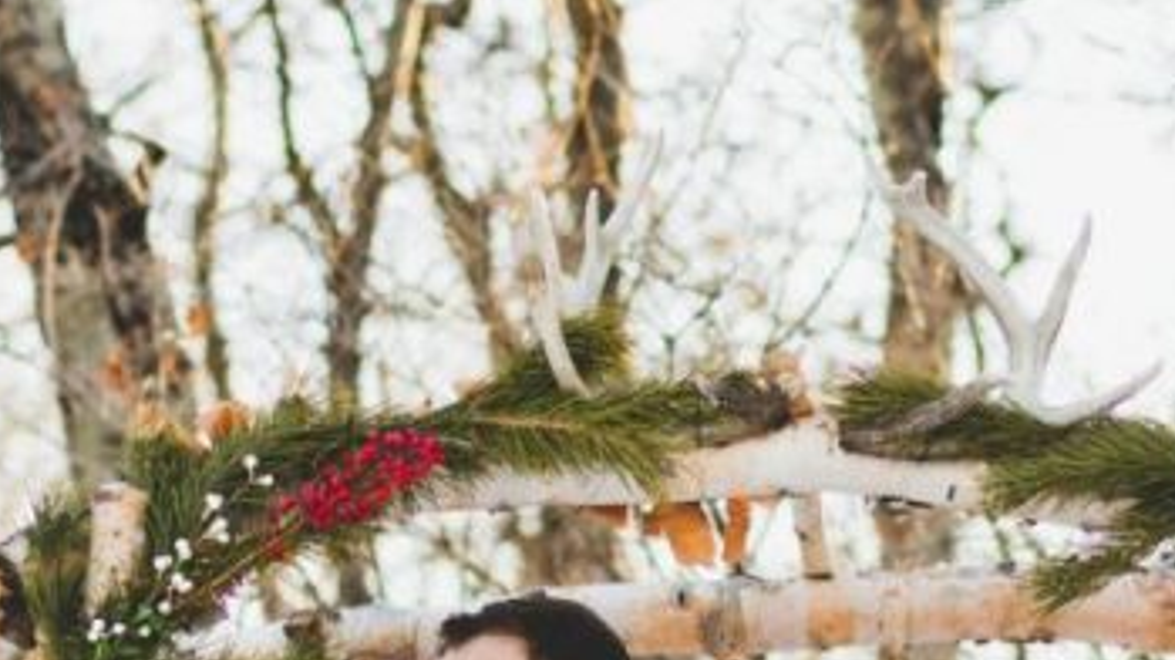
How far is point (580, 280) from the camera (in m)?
5.992
